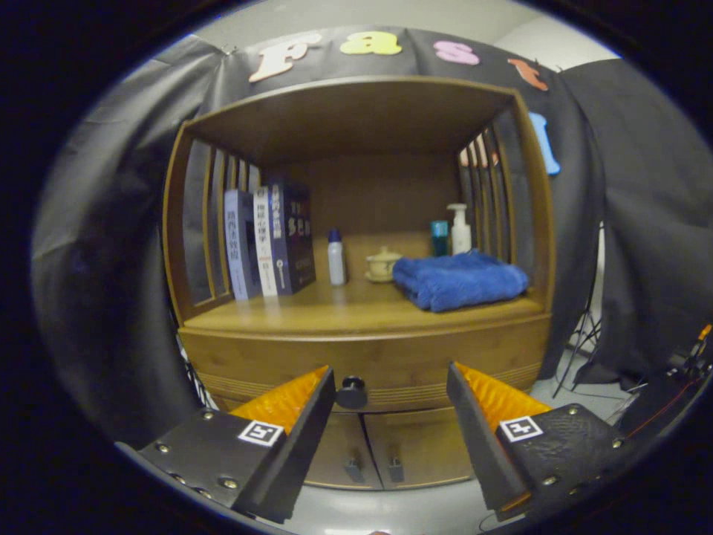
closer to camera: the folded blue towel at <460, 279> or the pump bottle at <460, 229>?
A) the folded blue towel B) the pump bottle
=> A)
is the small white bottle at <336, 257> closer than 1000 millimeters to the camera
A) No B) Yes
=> B)
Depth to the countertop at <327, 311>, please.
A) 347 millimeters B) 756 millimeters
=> A)
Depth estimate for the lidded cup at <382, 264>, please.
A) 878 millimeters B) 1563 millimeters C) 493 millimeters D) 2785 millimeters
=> C)
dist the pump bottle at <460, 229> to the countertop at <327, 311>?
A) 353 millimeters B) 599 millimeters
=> A)
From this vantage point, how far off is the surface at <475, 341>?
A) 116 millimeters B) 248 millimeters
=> B)
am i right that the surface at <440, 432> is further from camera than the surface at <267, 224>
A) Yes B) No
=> B)
